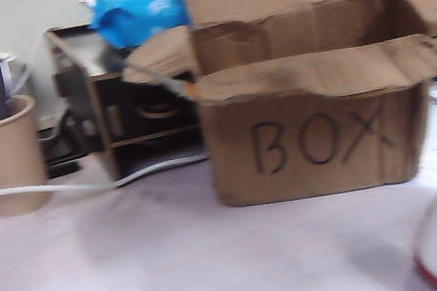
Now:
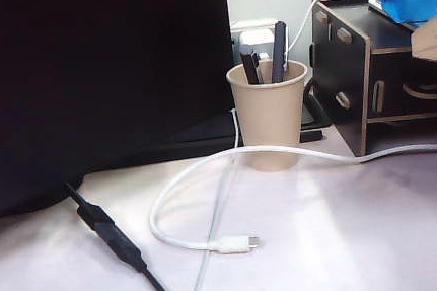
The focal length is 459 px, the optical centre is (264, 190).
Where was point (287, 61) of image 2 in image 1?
[12, 97]
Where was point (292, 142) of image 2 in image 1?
[36, 180]
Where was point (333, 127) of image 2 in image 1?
[91, 155]
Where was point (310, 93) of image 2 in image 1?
[68, 124]
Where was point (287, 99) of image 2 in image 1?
[13, 137]
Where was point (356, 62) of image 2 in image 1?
[86, 90]
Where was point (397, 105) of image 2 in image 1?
[137, 127]
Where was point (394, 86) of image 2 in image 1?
[129, 109]
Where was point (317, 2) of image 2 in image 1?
[47, 32]
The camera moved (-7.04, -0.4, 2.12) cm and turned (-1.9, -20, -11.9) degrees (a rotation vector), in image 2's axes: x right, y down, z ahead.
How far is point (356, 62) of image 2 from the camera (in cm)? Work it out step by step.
In image 1: (86, 90)
Lens distortion: small
With the camera's turn undone = (86, 90) rotated by (1.9, 20, 11.9) degrees = (277, 64)
Parallax in x = 277 - 356 = -79 px
Pixels from centre = 277 - 264 = 13 px
Depth = (focal length * move right - pixels from centre * move ahead) / parallax = (459 * (-7.04) - 13 * 2.12) / (-79) = (-3231.36 - 27.56) / (-79) = -3258.92 / (-79) = 41.3 cm
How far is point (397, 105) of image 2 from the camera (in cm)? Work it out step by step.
In image 1: (137, 127)
Lens distortion: small
With the camera's turn undone = (137, 127) rotated by (1.9, 20, 11.9) degrees = (316, 106)
Parallax in x = 316 - 397 = -81 px
Pixels from centre = 316 - 264 = 52 px
Depth = (focal length * move right - pixels from centre * move ahead) / parallax = (459 * (-7.04) - 52 * 2.12) / (-81) = (-3231.36 - 110.24) / (-81) = -3341.6 / (-81) = 41.3 cm
